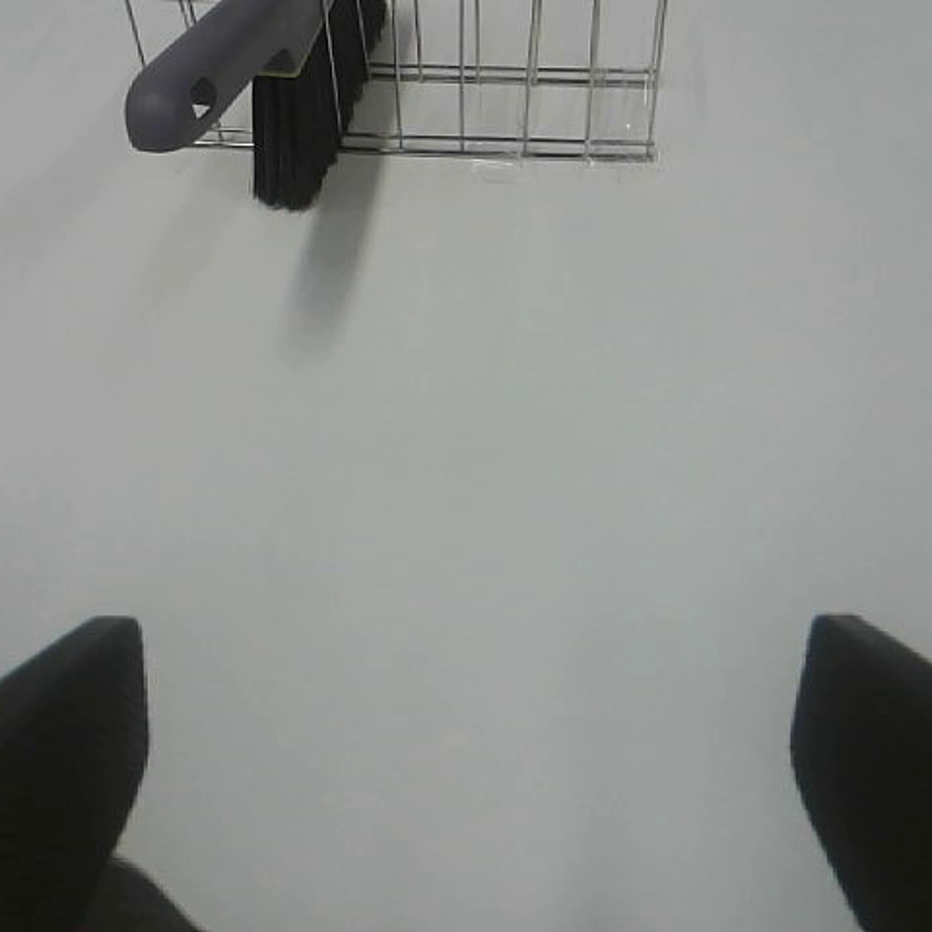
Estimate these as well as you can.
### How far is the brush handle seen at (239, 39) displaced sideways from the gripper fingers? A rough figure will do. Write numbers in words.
Left: nine centimetres

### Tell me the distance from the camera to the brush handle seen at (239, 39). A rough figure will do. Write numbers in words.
Forty-two centimetres

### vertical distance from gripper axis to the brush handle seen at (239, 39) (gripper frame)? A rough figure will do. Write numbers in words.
Up: eight centimetres

